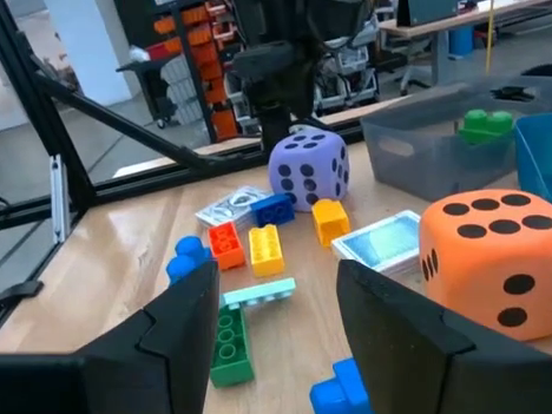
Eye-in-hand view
In the real scene, pixel x=190, y=97 and pixel x=549, y=310 are separated by two hundred sixty-four centimetres, point to point.
Relative to the camera, pixel x=275, y=330 sits at a depth of thirty-two centimetres.
For pixel x=28, y=73 versus pixel x=399, y=314, closer to the camera is pixel x=399, y=314.
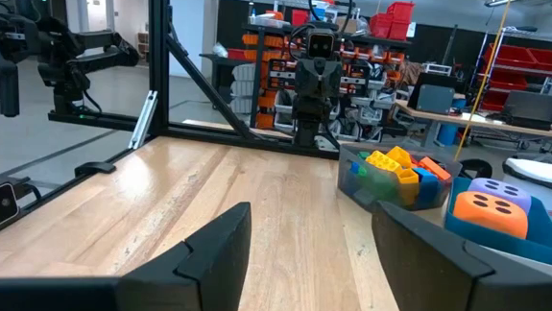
In the real scene, pixel x=399, y=62 and pixel x=161, y=83 are separated by one hundred ninety centimetres, point to point.
Relative to the camera, pixel x=161, y=83 sits at a depth of seventy-two centimetres.
For pixel x=453, y=142 versus pixel x=146, y=138, closer to the camera is pixel x=146, y=138.
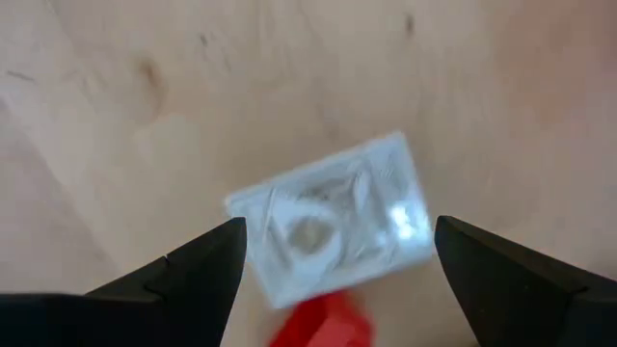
In the real scene, pixel x=411, y=204 and pixel x=250, y=109 are separated by ten centimetres, point to point.
Relative to the camera, pixel x=411, y=204 sits at a depth of eighteen centimetres.
For pixel x=554, y=217 versus pixel x=223, y=53, closer to the camera is pixel x=223, y=53.
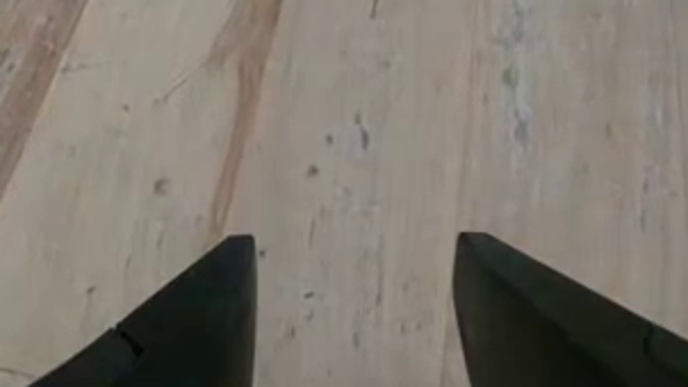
In the real scene, pixel x=604, y=5 and pixel x=158, y=278 are separated by twelve centimetres, point to point.
Relative to the camera, pixel x=388, y=274 sits at a depth of fifteen centimetres.
For pixel x=158, y=278 versus pixel x=484, y=290, closer to the camera is pixel x=484, y=290.
